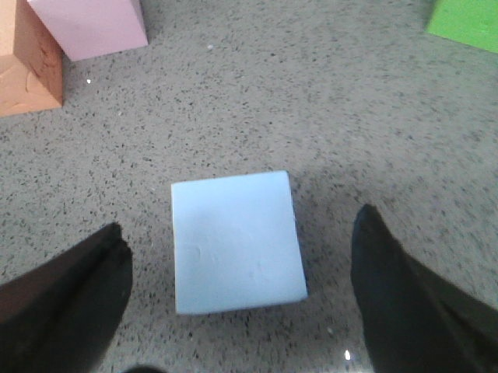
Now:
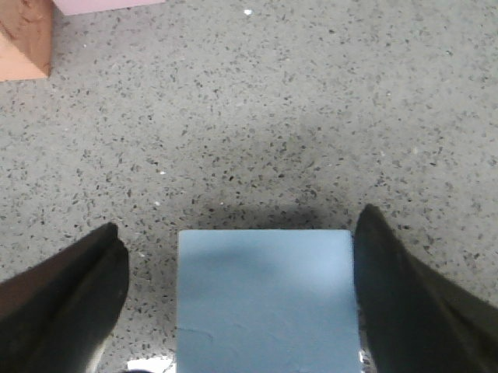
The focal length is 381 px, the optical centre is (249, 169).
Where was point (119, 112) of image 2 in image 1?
[119, 126]
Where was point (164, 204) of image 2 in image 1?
[158, 189]
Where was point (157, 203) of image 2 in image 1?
[153, 189]
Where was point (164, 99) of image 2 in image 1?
[152, 113]
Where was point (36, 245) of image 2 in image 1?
[60, 230]
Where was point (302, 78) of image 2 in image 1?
[254, 88]
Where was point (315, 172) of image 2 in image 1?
[270, 153]
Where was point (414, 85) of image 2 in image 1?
[336, 86]
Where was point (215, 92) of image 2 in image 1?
[190, 104]
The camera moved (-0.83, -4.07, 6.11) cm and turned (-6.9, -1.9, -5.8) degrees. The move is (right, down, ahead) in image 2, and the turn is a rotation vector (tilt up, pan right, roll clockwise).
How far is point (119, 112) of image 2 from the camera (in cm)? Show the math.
Same point in image 1: (119, 126)
Lens distortion: small
With the camera's turn undone = (119, 126) rotated by (6.9, 1.9, 5.8) degrees = (138, 67)
Parallax in y = 67 − 112 = -45 px
Pixels from centre = 67 − 169 = -102 px
Depth = (focal length × move down − pixels from centre × move ahead) ÷ parallax = (381 × (-4.07) − (-102) × 6.11) ÷ (-45) = (-1550.67 − (-623.22)) ÷ (-45) = -927.45 ÷ (-45) = 20.6 cm
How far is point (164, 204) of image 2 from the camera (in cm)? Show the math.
Same point in image 1: (158, 189)
Lens distortion: small
With the camera's turn undone = (158, 189) rotated by (6.9, 1.9, 5.8) degrees = (172, 135)
Parallax in y = 135 − 204 = -69 px
Pixels from centre = 135 − 169 = -34 px
Depth = (focal length × move down − pixels from centre × move ahead) ÷ parallax = (381 × (-4.07) − (-34) × 6.11) ÷ (-69) = (-1550.67 − (-207.74)) ÷ (-69) = -1342.93 ÷ (-69) = 19.5 cm
